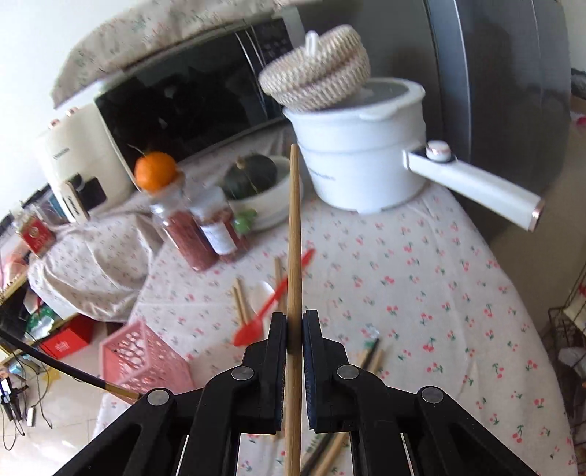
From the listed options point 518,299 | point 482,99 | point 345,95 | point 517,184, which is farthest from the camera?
point 517,184

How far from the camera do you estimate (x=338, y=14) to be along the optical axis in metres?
0.510

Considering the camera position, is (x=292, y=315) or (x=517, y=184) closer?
(x=292, y=315)

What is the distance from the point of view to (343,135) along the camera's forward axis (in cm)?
34.8

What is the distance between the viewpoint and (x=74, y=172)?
1.627 ft

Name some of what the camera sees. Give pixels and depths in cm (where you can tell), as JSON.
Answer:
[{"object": "pink perforated basket", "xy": [143, 361]}, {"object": "white spoon", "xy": [262, 293], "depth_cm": 37.6}, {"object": "bamboo chopstick", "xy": [294, 234]}]

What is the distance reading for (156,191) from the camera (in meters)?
0.461

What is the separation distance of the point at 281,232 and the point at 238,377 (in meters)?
0.409

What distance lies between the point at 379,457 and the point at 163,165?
51.5 centimetres

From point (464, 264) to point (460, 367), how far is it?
0.483 ft

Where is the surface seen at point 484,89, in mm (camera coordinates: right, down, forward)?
(363, -300, 357)

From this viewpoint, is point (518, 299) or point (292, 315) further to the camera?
point (518, 299)

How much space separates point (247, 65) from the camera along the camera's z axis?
49.4cm

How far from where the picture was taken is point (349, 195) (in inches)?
16.78

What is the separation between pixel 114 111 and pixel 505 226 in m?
1.109

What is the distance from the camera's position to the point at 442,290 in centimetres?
30.1

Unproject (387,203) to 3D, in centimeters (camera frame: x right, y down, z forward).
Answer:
(15.2, -7.0, 42.2)

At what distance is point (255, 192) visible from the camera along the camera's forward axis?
1.508 feet
